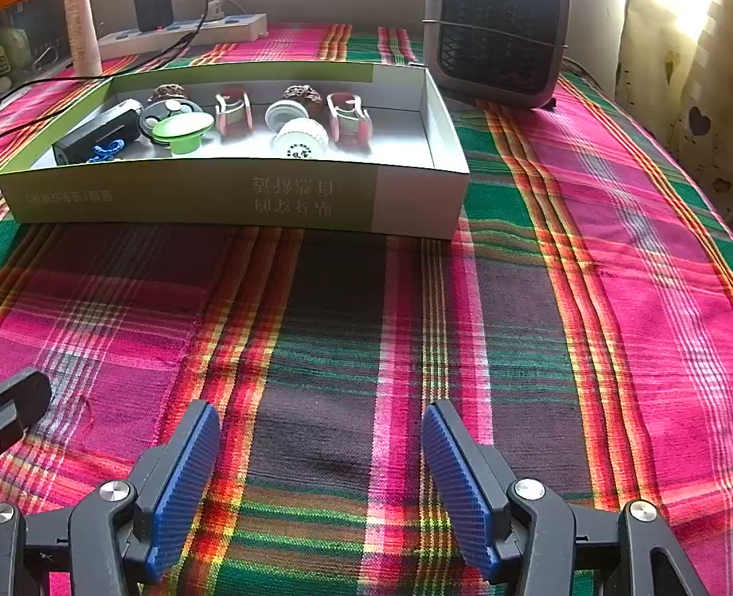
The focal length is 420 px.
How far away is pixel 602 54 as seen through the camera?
0.531 metres

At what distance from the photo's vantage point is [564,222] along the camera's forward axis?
20.4 cm

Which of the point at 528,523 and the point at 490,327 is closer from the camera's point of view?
the point at 528,523

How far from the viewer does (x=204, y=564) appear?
8.9 centimetres

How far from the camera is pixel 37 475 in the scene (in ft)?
0.308

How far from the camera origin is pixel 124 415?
115 millimetres

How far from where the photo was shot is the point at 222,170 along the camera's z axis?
0.155 m

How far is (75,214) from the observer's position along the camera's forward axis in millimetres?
169

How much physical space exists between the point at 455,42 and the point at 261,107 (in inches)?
6.39

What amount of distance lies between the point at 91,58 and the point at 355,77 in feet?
1.095

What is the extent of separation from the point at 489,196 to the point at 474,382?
117 millimetres

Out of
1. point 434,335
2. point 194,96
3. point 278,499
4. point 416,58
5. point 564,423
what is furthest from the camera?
point 416,58

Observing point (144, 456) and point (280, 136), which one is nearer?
point (144, 456)

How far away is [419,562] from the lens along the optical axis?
0.315ft

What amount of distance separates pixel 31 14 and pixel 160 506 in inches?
27.51

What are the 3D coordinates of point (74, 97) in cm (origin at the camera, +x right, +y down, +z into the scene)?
(-29.1, -21.0, 30.8)

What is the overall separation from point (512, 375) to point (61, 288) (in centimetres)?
18.9

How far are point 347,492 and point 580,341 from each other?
108 millimetres

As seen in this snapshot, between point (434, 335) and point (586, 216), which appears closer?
point (434, 335)

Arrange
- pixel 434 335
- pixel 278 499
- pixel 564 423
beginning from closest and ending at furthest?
pixel 278 499 → pixel 564 423 → pixel 434 335

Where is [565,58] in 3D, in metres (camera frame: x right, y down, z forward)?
(0.318, -0.363, 0.507)

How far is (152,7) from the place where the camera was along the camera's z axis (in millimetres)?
390

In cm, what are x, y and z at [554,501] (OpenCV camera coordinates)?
(4.0, 4.1, 7.2)
